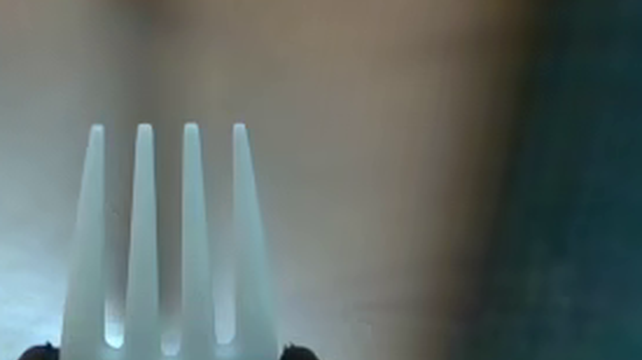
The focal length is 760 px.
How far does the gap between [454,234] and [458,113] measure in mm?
36

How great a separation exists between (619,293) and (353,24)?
11.6 cm

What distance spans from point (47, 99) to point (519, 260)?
0.15m

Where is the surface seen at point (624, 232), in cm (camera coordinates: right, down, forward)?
(8.7, 1.5, 24.8)

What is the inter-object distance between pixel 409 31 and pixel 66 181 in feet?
0.34

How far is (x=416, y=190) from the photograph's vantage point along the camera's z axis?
9.10 inches

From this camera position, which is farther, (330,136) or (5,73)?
(330,136)

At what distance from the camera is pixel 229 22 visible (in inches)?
8.06

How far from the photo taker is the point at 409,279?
23.8 cm

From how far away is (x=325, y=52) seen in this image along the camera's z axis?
214 millimetres

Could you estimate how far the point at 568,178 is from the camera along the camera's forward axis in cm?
24.0

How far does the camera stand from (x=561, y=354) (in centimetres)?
25.5

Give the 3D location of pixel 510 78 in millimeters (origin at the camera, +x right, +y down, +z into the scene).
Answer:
(52, -29, 229)

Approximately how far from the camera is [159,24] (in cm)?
20.0

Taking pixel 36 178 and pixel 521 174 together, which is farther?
pixel 521 174

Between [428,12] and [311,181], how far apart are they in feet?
0.19

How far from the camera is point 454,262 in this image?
0.24 metres

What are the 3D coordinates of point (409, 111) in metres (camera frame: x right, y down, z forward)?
(0.024, -0.020, 0.224)

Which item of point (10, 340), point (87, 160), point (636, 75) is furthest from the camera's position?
point (636, 75)

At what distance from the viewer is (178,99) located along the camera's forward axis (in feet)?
0.68

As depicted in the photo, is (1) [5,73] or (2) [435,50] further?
(2) [435,50]

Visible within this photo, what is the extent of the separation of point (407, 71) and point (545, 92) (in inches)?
1.59

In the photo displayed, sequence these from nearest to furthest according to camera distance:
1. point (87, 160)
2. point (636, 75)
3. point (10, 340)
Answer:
point (87, 160)
point (10, 340)
point (636, 75)
